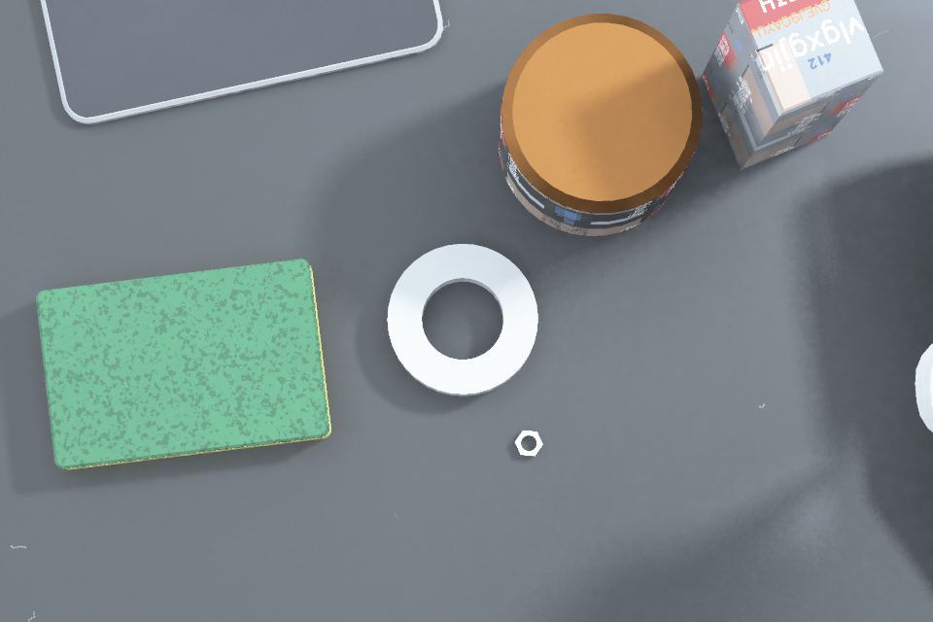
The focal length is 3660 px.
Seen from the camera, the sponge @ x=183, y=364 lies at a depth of 1.42m.
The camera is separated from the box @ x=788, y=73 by 1.26m.
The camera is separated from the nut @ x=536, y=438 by 1.44m.
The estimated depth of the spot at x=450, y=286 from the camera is 1.45m.
